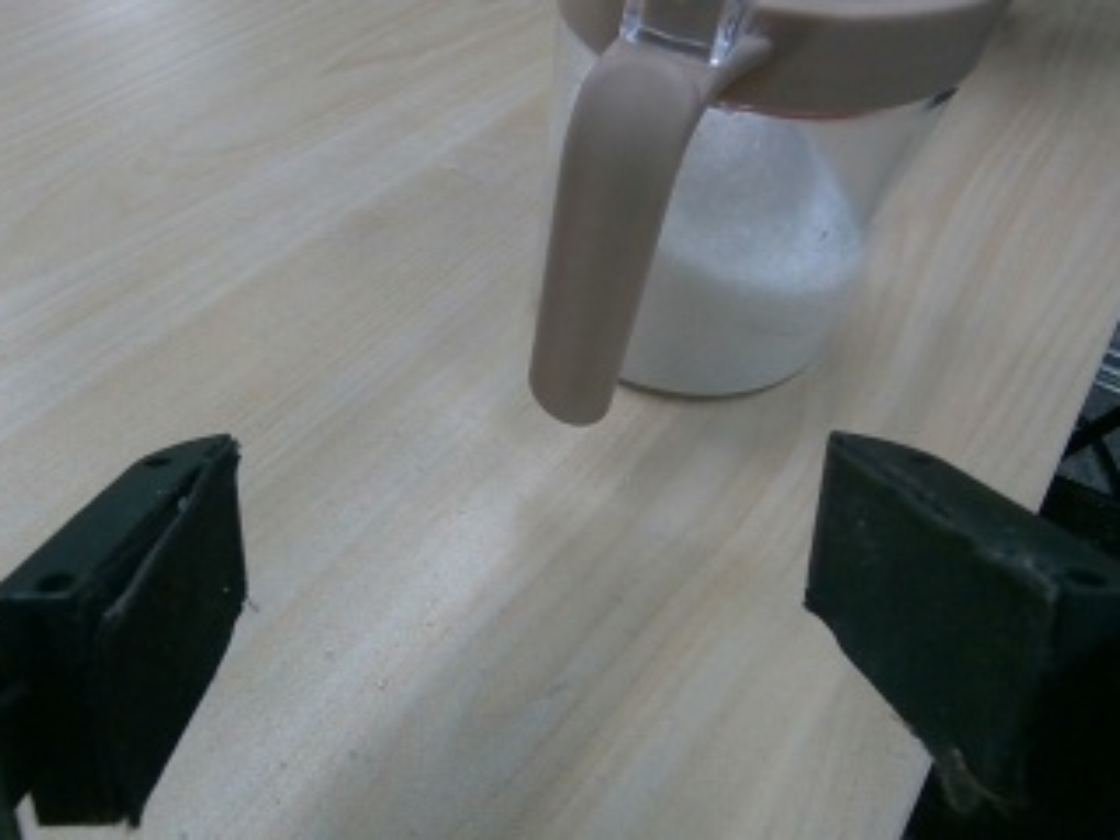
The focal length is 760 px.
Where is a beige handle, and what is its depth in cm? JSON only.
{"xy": [645, 92], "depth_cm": 10.8}
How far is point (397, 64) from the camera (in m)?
0.29
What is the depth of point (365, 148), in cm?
25.4
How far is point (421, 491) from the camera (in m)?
0.17
